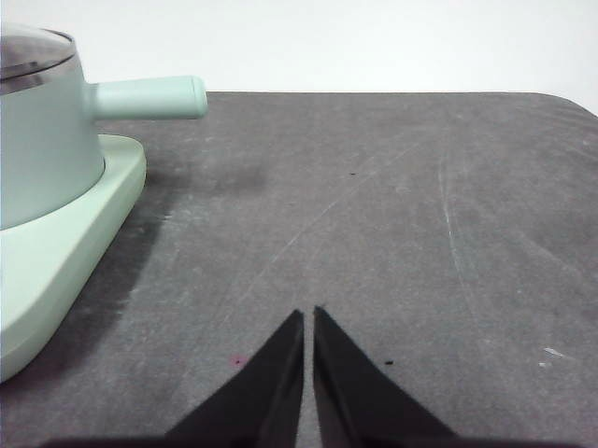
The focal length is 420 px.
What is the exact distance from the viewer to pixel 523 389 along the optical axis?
0.789 ft

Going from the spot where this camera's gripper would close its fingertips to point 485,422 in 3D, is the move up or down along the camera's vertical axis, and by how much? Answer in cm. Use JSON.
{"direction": "down", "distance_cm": 7.6}

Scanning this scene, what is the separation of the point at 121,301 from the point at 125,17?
515 mm

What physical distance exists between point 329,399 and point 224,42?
655mm

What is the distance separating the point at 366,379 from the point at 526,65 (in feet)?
2.410

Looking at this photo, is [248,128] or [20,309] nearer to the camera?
[20,309]

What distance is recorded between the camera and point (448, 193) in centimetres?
42.5

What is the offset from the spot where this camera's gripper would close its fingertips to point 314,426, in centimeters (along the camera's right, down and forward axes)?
(0.3, 7.6, 9.7)

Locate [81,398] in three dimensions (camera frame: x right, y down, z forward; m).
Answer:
(-0.122, 0.095, 0.229)

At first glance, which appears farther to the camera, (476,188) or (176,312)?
(476,188)

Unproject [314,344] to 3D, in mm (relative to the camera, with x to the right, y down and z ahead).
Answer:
(2, 33, 112)

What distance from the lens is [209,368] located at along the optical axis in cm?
24.7

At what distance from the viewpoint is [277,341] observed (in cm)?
10.0

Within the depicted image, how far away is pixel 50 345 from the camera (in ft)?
0.845

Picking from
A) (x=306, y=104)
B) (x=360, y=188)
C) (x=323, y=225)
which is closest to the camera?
(x=323, y=225)

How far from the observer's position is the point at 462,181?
447mm

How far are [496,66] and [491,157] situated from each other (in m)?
0.259

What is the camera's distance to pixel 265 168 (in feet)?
1.520

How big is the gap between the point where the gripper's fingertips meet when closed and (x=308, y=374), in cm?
13.6

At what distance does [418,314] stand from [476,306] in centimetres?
4.3

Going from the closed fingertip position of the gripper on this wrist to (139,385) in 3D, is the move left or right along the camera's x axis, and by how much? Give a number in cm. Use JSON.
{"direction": "left", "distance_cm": 9.4}

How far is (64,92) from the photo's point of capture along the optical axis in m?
0.269

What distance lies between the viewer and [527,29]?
0.642m

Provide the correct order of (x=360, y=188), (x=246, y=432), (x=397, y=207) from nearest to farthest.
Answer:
(x=246, y=432) → (x=397, y=207) → (x=360, y=188)

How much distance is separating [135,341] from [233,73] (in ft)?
1.705

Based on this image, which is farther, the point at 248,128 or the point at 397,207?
the point at 248,128

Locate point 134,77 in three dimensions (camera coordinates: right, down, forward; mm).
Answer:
(-275, -233, 676)
